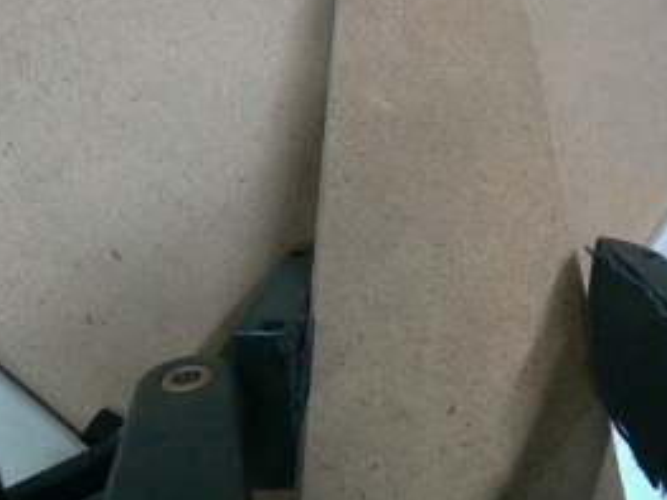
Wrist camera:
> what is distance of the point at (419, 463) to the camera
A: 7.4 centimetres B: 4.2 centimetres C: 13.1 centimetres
A: 7.4 centimetres
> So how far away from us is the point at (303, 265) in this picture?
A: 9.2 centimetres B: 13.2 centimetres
A: 9.2 centimetres
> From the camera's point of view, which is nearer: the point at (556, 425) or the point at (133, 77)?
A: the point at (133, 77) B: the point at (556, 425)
B: the point at (556, 425)
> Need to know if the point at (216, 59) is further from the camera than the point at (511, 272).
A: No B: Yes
B: Yes
